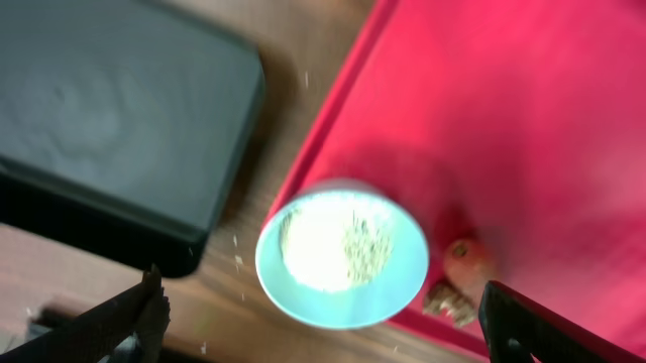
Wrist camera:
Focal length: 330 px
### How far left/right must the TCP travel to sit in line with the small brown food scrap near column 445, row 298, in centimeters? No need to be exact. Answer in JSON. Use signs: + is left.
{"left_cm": -10}

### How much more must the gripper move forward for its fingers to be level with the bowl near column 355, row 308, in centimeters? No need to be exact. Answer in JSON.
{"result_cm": 13}

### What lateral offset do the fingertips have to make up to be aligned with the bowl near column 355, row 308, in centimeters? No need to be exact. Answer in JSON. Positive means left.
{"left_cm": -3}

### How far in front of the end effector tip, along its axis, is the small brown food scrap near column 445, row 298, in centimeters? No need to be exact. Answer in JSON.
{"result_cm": 13}

